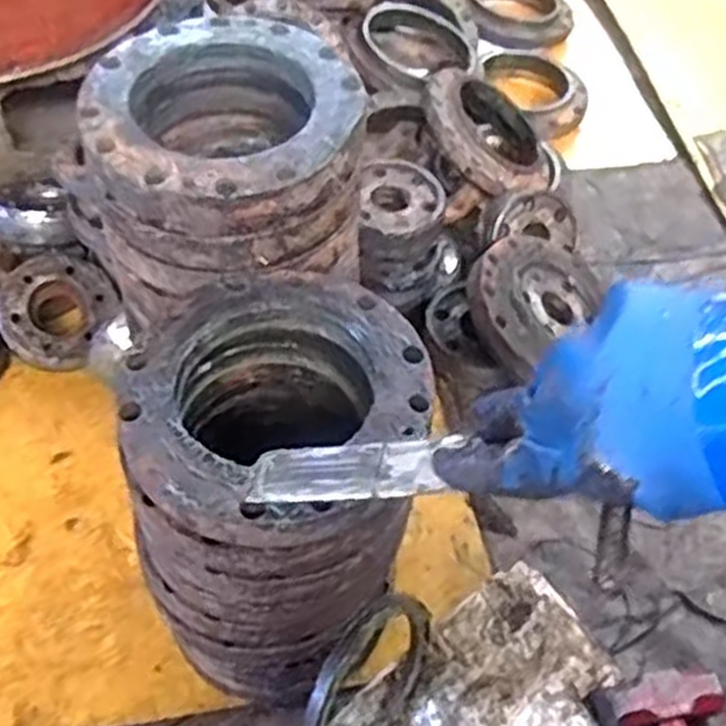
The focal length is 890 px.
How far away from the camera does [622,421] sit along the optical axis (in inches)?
13.64

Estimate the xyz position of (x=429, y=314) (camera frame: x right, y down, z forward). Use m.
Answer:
(0.075, -0.054, 1.004)

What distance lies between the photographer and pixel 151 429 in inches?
21.45

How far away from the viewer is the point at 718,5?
1.536 m

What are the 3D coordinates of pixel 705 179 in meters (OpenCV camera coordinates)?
(0.468, -0.251, 1.223)

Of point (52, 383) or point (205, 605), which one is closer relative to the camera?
point (205, 605)

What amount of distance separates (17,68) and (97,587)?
1.851ft

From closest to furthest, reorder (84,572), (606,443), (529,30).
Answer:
(606,443) < (84,572) < (529,30)

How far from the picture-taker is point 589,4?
1.536 metres

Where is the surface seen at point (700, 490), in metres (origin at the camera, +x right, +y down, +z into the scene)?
(0.128, 0.048, 0.337)

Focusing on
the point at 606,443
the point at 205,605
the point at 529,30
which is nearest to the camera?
the point at 606,443

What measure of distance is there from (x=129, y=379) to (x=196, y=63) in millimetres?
264

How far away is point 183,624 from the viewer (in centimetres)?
65.0

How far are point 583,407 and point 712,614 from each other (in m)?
0.584

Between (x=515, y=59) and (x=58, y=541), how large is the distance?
93.8 cm

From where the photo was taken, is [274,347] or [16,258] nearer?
[274,347]

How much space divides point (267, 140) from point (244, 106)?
0.113ft

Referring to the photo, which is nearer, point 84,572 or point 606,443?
point 606,443

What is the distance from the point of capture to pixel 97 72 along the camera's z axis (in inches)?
25.36

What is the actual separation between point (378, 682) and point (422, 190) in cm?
53.1

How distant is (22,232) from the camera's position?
998 mm

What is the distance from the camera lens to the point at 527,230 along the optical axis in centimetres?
105.1

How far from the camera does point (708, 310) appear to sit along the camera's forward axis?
1.174 feet
